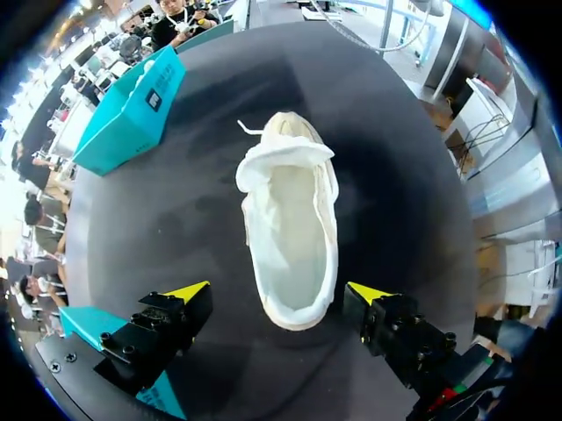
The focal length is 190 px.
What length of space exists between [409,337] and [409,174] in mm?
300

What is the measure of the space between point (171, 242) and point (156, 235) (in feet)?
0.14

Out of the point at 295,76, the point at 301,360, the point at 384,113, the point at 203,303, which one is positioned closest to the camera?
the point at 203,303

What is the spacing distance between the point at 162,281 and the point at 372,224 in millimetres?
362

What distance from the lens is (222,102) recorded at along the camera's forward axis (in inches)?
14.07

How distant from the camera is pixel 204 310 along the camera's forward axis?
8.8cm

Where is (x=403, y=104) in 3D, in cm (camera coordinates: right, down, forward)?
(28.1, -25.0, 29.7)

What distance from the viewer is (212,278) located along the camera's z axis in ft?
0.86

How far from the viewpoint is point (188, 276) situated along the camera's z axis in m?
0.27

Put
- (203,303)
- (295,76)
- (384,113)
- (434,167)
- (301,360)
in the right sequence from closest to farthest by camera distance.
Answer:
(203,303)
(301,360)
(434,167)
(384,113)
(295,76)

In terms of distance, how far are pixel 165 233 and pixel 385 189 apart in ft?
1.26

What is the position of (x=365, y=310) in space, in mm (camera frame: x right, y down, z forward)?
(40, 45, 71)

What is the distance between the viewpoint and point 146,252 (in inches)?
11.41

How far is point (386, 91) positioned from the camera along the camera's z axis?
12.25 inches

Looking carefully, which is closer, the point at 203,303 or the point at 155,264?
the point at 203,303

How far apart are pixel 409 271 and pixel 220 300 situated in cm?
29.1

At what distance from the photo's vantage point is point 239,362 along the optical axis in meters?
0.22

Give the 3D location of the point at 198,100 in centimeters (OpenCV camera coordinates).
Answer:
(-20.9, -29.3, 37.6)

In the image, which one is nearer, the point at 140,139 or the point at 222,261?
the point at 222,261

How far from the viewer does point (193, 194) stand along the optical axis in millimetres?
303

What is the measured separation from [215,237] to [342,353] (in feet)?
0.88

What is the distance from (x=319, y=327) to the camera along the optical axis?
22.4 cm
